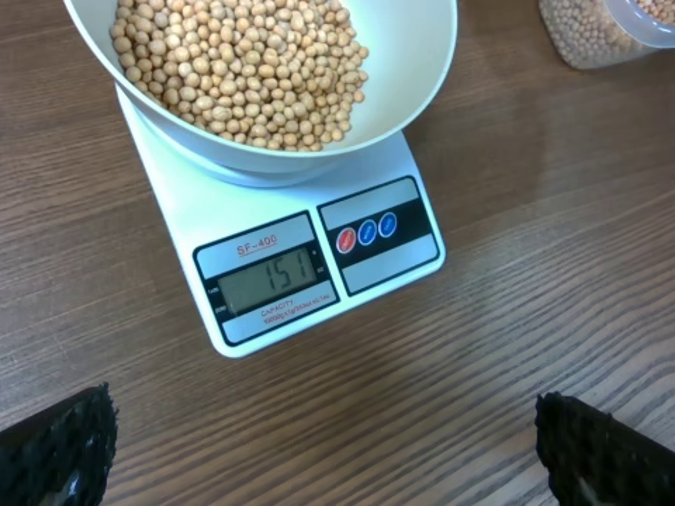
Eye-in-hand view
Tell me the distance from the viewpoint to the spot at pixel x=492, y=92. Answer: 345 mm
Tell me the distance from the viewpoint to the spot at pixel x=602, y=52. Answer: 340 mm
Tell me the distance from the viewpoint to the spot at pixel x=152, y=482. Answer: 230 mm
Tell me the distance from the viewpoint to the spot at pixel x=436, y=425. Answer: 283 mm
